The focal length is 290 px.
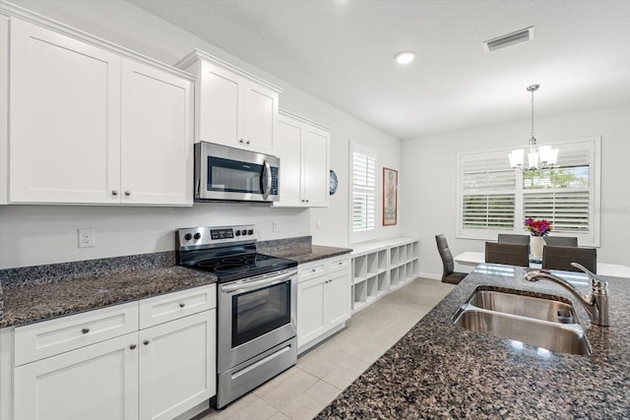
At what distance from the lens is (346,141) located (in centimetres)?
429

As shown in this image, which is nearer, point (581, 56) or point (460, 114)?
point (581, 56)

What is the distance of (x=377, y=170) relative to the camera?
199 inches

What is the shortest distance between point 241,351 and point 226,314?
0.31m

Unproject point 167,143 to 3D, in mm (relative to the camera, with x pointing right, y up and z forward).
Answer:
(-999, 454, 1963)

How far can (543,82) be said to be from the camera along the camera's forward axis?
320 centimetres

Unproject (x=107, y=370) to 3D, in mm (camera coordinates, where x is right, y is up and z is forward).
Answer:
(-1022, -792, 1427)

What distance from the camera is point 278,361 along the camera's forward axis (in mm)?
2281

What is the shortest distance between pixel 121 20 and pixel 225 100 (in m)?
0.85

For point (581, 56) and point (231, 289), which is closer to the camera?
point (231, 289)

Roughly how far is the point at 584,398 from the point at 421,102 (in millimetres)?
3762

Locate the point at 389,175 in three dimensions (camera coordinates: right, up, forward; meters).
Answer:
(1.40, 0.65, 5.43)

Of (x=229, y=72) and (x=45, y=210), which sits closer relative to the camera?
(x=45, y=210)

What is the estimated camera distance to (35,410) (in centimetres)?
124

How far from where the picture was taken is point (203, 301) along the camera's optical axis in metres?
1.80

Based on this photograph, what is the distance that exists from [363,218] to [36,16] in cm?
401

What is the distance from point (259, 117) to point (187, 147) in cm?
68

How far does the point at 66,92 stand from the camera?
5.08 feet

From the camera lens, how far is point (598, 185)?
4012 millimetres

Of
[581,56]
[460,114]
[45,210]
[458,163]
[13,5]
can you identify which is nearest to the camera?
[13,5]

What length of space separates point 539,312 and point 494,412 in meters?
1.11

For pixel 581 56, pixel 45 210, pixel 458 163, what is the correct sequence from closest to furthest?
pixel 45 210 < pixel 581 56 < pixel 458 163

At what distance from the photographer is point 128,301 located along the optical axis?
1.48 m
